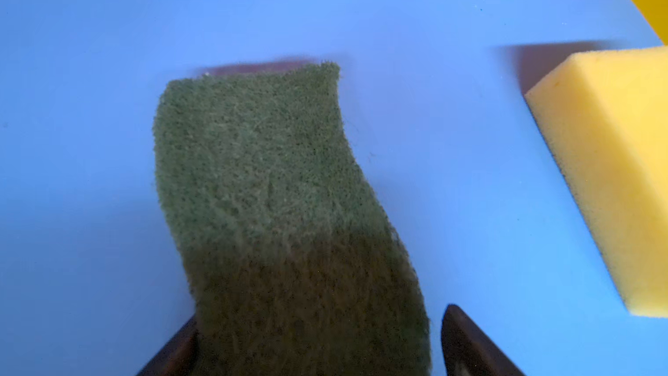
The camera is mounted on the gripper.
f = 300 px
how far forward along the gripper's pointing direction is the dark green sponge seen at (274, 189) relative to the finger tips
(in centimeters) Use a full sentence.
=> Projected onto the approach axis, the distance from the fingertips to the dark green sponge seen at (274, 189) comes to 2.2 centimeters.
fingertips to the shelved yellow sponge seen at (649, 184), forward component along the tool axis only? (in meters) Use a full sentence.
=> The along-axis distance from the fingertips to the shelved yellow sponge seen at (649, 184) works out to 0.030 meters.
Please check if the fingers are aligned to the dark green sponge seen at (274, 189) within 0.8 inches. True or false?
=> False
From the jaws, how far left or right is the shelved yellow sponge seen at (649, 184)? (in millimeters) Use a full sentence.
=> The left-right offset of the shelved yellow sponge seen at (649, 184) with respect to the end effector is 117 millimeters right.
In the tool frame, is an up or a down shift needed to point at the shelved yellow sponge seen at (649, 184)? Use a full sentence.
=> In the gripper's own frame, the vertical direction toward the shelved yellow sponge seen at (649, 184) is up.
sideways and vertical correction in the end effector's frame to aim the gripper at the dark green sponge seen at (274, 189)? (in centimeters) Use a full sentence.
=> To line the gripper up with the dark green sponge seen at (274, 189) in its own frame, it should move 1.8 centimeters left and 3.3 centimeters up.
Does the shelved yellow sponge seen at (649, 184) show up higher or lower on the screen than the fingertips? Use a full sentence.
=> The shelved yellow sponge seen at (649, 184) is higher in the image.
